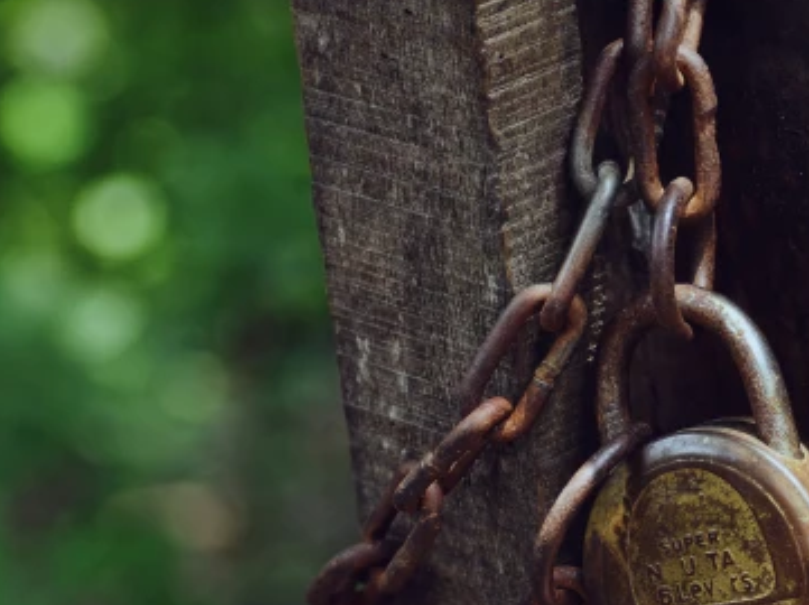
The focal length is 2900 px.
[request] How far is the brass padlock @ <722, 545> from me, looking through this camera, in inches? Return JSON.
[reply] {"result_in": 24.1}
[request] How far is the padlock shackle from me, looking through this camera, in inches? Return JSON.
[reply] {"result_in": 23.9}
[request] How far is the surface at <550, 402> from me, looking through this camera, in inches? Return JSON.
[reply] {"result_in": 25.0}
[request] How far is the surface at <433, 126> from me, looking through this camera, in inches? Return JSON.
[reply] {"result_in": 24.8}
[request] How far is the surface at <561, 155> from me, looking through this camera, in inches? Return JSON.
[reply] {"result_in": 24.7}
